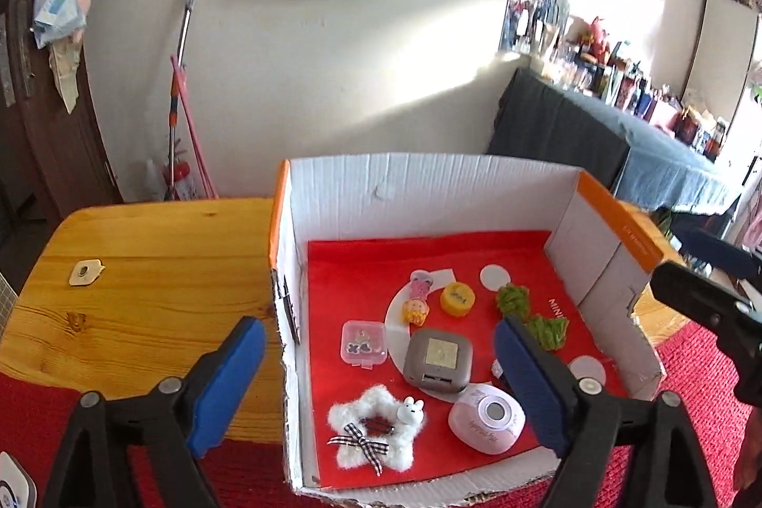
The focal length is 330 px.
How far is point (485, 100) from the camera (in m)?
1.19
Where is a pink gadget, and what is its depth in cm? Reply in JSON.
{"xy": [487, 417], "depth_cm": 17.6}
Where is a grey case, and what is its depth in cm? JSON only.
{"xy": [438, 359], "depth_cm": 22.1}
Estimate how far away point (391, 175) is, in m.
0.27
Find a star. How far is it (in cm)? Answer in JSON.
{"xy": [376, 428], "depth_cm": 18.6}
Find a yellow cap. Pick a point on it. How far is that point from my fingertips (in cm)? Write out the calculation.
Where the fingertips would meet: pixel (379, 314), depth ≈ 13.1 cm
Yellow cap: pixel (458, 300), depth ≈ 27.5 cm
Forward = object depth − fingertip depth = 27.5 − 13.1 = 14.4 cm
Right of the fingertips ≈ 6.9 cm
Down from the fingertips ≈ 2.7 cm
Distance = √(forward² + right² + down²) = √(14.4² + 6.9² + 2.7²) = 16.2 cm
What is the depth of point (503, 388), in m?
0.22
